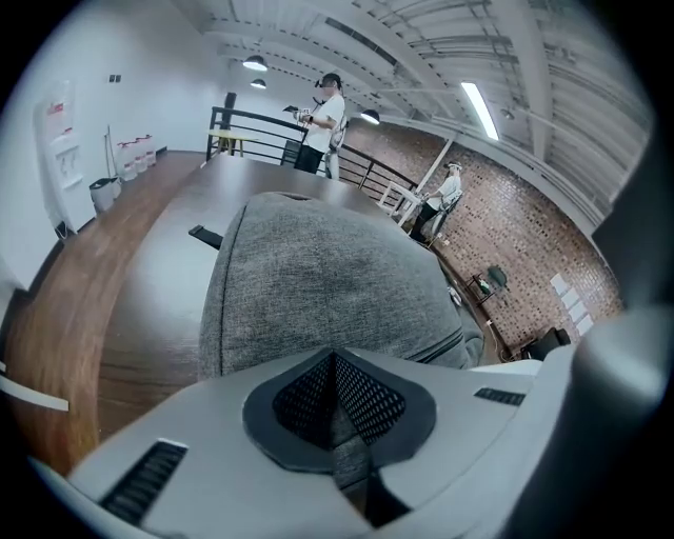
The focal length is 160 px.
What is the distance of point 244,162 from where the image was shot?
52.8 centimetres

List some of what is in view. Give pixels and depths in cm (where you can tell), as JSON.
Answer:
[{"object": "grey bag fabric", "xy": [317, 275], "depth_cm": 12.5}, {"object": "railing", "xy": [292, 127]}]

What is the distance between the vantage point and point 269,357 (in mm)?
97

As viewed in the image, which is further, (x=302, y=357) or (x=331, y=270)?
(x=331, y=270)

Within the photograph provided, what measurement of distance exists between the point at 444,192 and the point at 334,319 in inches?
132.39

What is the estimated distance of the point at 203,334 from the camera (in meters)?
0.096

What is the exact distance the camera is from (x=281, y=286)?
0.117m

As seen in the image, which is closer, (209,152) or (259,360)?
(259,360)

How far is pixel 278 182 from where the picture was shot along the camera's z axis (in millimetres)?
492

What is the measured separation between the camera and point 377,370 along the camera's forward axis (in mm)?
72

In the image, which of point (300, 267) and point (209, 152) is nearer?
point (300, 267)

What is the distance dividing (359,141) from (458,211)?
416.0 cm

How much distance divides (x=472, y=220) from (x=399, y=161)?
265.3cm

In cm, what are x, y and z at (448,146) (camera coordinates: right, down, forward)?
(275.2, -291.2, 280.3)

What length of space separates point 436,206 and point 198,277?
3361 millimetres

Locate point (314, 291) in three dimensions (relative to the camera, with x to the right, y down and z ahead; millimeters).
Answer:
(-16, 19, 120)

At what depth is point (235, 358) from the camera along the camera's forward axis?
0.092 meters

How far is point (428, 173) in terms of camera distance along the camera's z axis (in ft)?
10.947
